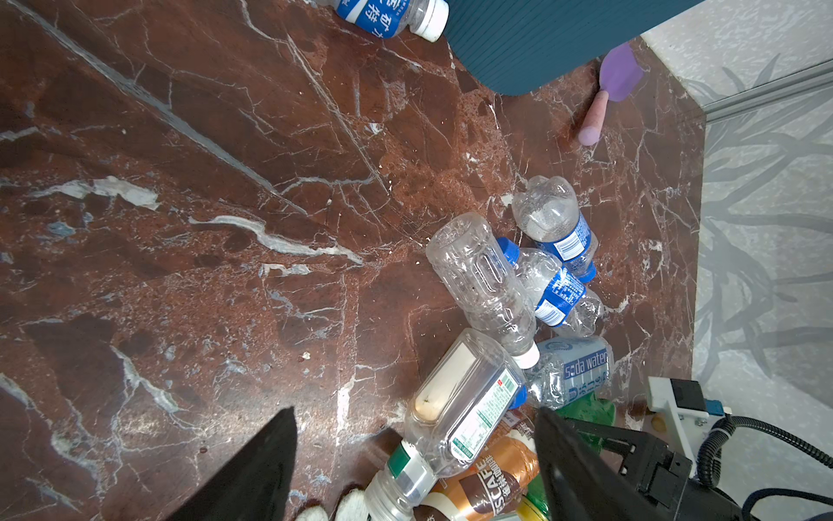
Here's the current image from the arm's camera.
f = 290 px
<question>How far does the white cap located at x=435, y=18 lie from the point of view of this shot? Tell me briefly.</question>
<answer>Estimated at 9.9 inches.</answer>
<question>How long does the blue-labelled bottle located at x=545, y=209 measure from end to end? Tell me briefly.</question>
<answer>4.3 inches, roughly.</answer>
<question>Range to the blue-labelled bottle located at x=545, y=209? Tell me briefly.</question>
<answer>Roughly 11.6 inches.</answer>
